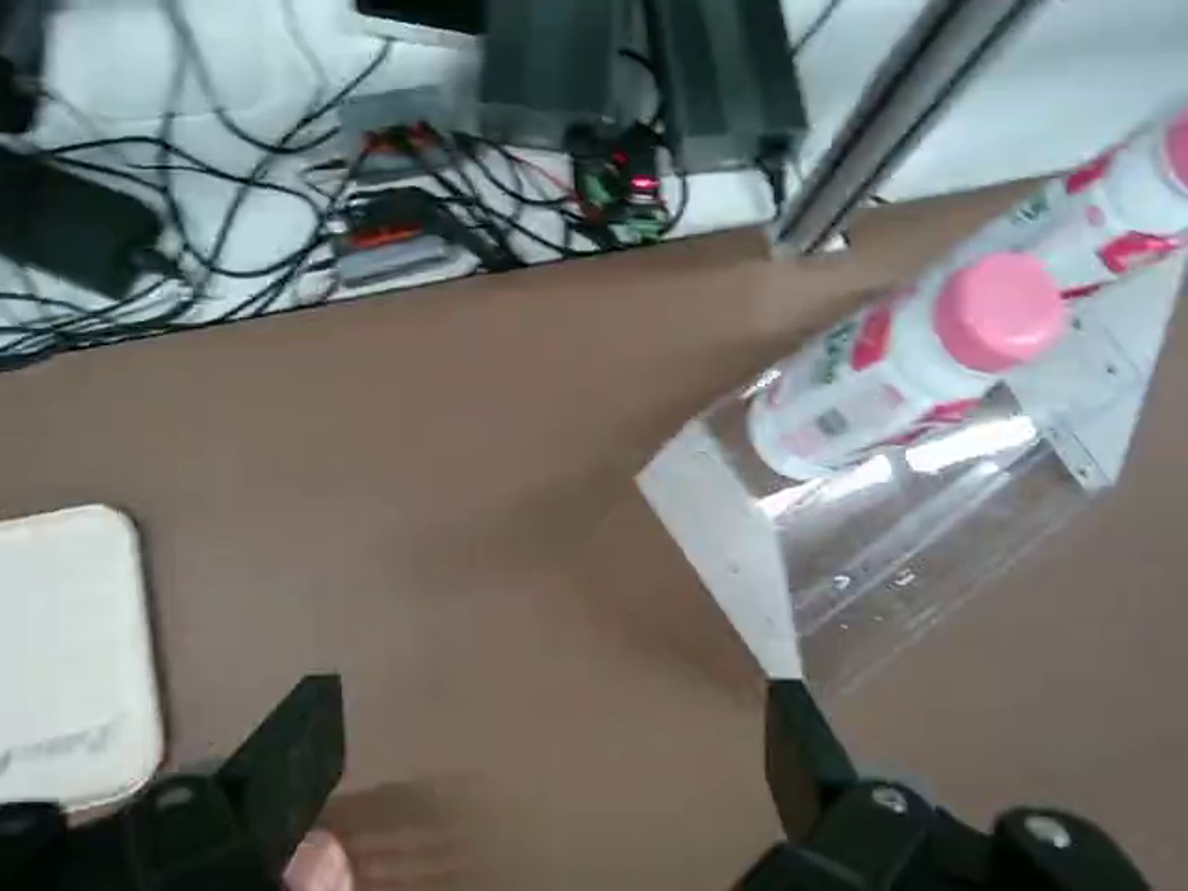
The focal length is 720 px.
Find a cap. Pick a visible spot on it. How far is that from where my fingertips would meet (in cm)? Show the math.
Where the fingertips would meet: at (559, 689), depth ~ 15.6 cm
Cap: at (999, 307), depth ~ 24.4 cm
Forward = object depth - fingertip depth = 24.4 - 15.6 = 8.8 cm
Right of the fingertips ~ 14.5 cm
Down from the fingertips ~ -10.1 cm
Total distance = sqrt(forward**2 + right**2 + down**2) = sqrt(8.8**2 + 14.5**2 + (-10.1)**2) = 19.7 cm
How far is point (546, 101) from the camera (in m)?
0.624
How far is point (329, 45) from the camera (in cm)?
67.2
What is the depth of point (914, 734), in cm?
59.5
